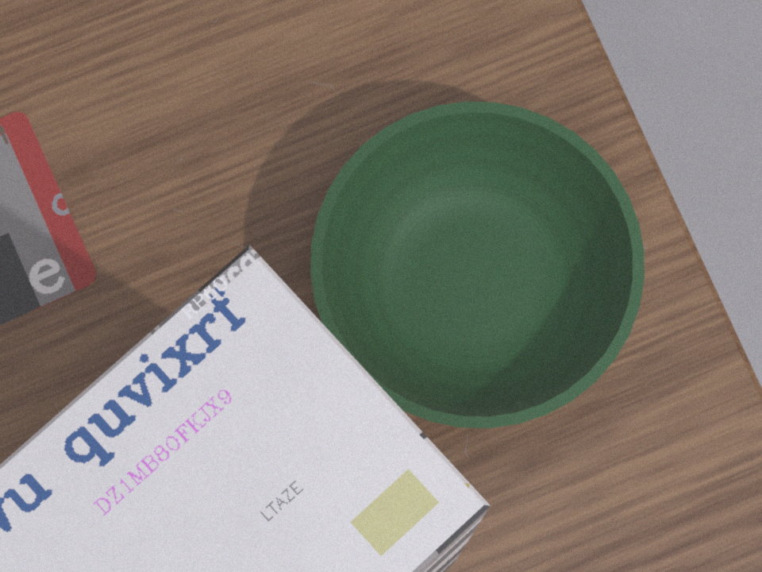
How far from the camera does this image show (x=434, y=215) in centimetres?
52.1

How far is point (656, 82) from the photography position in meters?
1.425

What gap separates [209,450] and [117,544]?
2.2 cm

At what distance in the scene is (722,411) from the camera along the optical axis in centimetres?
51.4

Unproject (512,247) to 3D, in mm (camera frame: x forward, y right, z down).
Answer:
(519, 36, -11)

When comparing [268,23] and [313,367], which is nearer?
[313,367]

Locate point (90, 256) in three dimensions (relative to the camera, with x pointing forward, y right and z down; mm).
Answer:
(523, -80, -8)

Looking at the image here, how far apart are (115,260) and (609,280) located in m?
0.135

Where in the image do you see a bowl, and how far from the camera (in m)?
(479, 264), 0.518 m

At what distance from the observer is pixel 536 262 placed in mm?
518

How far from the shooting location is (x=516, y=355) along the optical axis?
20.16 inches

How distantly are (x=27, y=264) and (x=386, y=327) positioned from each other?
0.330 ft

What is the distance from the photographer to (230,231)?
0.524 meters

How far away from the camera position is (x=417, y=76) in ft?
1.748

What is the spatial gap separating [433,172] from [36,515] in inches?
8.48

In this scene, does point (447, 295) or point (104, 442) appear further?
point (447, 295)

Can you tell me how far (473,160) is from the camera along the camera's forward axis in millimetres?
515
